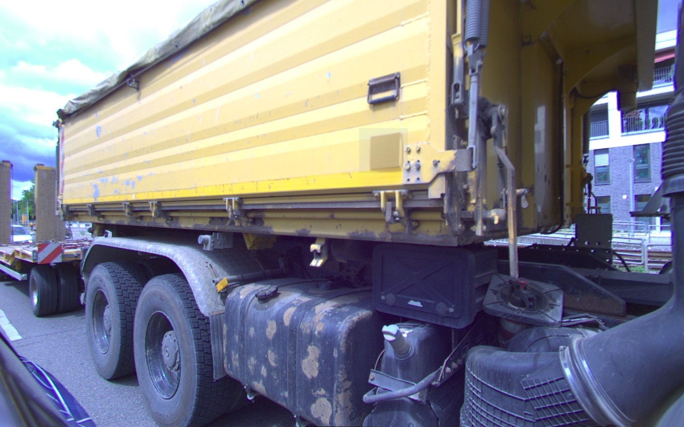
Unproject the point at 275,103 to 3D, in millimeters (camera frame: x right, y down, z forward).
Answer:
(-275, -480, 1603)

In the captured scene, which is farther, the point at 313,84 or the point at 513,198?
the point at 313,84

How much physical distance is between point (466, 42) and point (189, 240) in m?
2.38

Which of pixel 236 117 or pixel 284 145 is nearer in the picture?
pixel 236 117

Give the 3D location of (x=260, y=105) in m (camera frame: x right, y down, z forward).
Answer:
(-0.34, -0.46, 1.58)

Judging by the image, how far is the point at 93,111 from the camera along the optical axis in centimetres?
327

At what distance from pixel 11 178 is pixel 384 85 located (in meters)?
15.5

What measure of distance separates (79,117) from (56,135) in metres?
1.02

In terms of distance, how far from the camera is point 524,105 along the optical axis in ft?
4.01

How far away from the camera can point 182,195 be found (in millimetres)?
2375

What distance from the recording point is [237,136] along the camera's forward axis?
77.3 inches

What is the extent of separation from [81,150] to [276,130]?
8.91 ft

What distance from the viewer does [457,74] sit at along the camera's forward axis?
1.08 m

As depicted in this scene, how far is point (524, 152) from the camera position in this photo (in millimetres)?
1221

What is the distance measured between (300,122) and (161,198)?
1.36m

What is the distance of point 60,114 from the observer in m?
4.00

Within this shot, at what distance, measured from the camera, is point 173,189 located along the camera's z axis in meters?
2.34

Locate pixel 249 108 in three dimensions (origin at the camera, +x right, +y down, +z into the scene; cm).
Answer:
(-40, -46, 162)

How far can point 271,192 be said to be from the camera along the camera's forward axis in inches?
63.8

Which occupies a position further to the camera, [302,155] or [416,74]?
[302,155]

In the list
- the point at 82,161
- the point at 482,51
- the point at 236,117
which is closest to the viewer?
the point at 482,51

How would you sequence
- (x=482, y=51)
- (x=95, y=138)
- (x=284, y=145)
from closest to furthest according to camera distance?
1. (x=482, y=51)
2. (x=284, y=145)
3. (x=95, y=138)

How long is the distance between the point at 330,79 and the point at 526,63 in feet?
2.31
